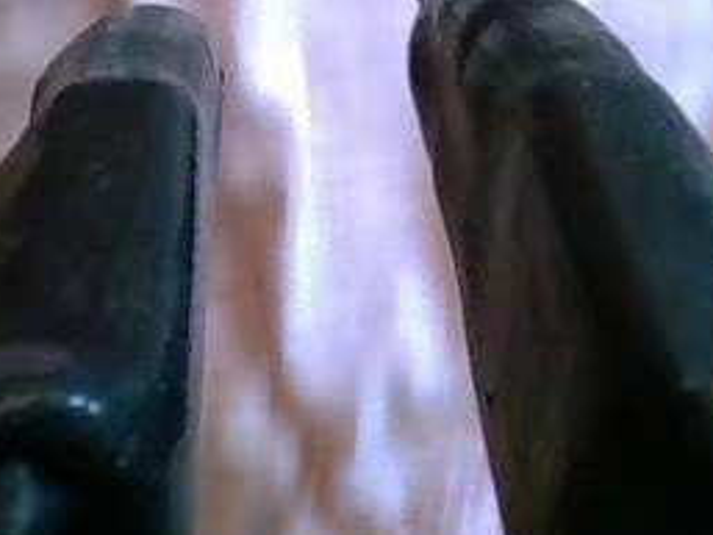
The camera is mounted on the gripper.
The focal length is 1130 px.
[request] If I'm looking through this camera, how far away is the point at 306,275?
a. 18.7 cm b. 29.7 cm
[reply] b.
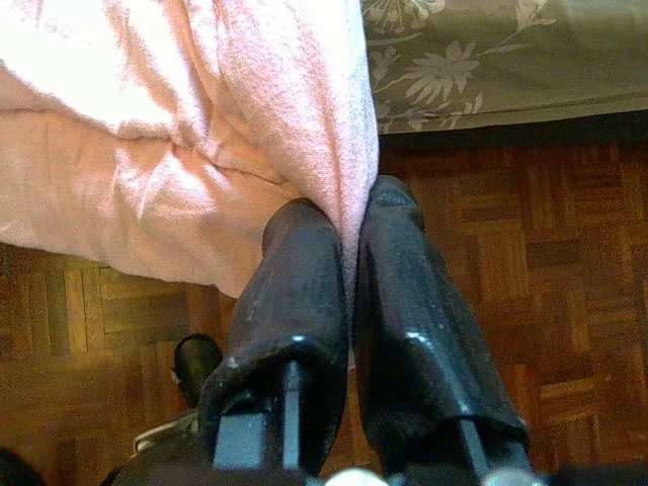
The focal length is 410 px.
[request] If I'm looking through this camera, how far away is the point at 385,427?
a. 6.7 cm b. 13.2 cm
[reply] a.
